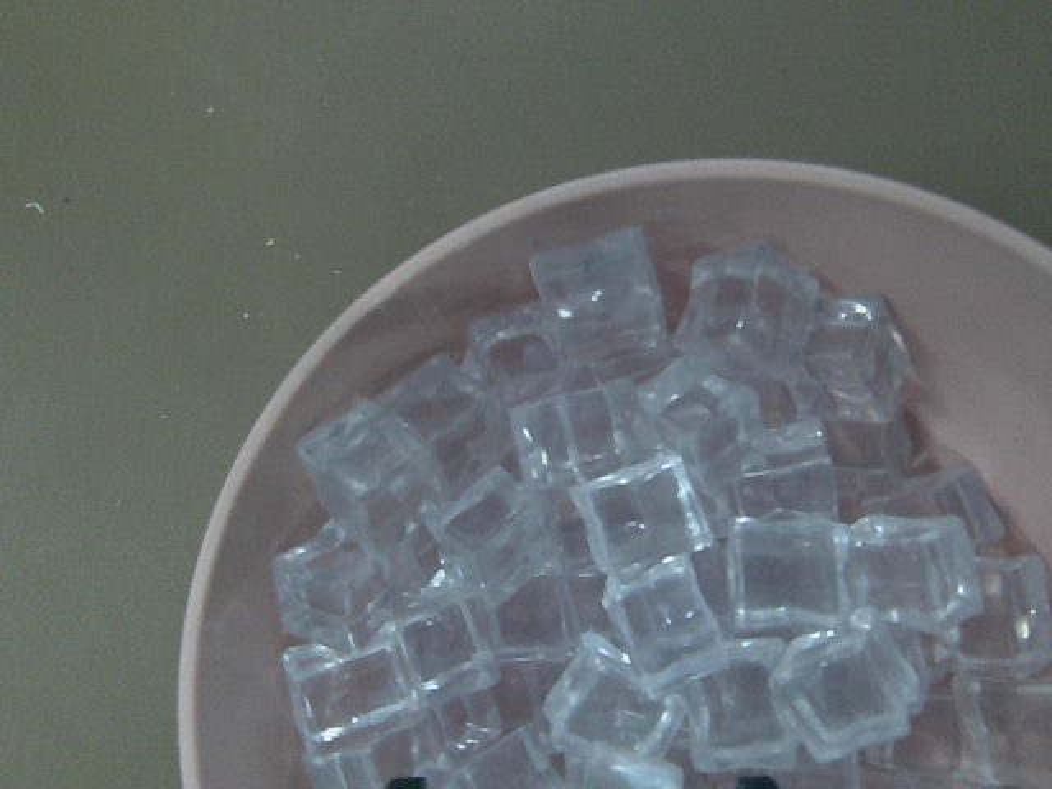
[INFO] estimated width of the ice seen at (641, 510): 2.5 cm.
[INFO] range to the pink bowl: 14.7 cm.
